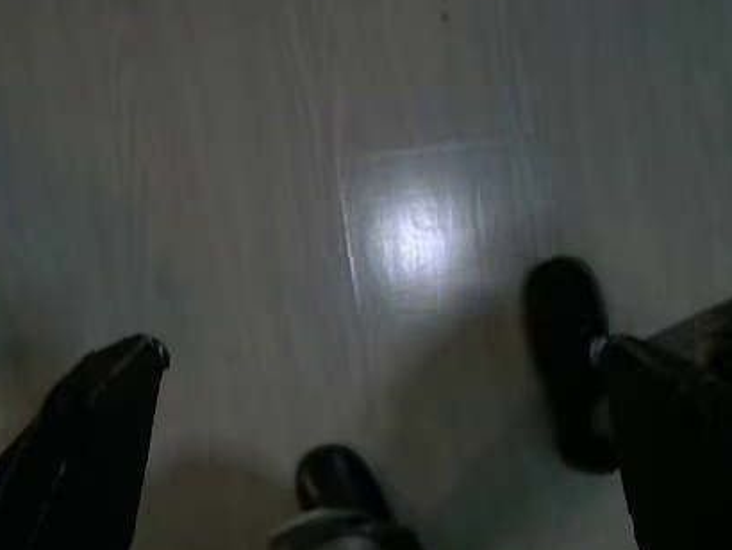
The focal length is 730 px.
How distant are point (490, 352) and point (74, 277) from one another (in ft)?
1.157

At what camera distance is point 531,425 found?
62.9cm

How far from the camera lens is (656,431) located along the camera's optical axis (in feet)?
0.305

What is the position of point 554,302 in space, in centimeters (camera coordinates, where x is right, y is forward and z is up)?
(15.9, 62.7, -2.4)

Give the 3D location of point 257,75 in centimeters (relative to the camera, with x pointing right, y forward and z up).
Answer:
(-9.0, 60.4, 16.6)

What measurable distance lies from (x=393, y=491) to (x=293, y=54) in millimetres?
375

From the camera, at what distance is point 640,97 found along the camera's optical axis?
25.10 inches

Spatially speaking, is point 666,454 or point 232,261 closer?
point 666,454

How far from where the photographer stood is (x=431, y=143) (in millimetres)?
618

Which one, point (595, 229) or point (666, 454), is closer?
point (666, 454)

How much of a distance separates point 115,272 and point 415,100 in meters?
0.287

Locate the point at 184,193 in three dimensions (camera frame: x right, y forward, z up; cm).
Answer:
(-15.0, 59.6, 6.7)

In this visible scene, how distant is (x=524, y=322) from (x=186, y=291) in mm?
289

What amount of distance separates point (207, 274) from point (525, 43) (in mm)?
332

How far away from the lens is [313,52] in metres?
0.609

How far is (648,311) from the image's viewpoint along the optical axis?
2.055 feet

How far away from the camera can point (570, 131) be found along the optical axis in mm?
632

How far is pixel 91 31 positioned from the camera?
59.0 cm

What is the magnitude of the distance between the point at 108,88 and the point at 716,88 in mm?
518

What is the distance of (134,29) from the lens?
0.594 meters
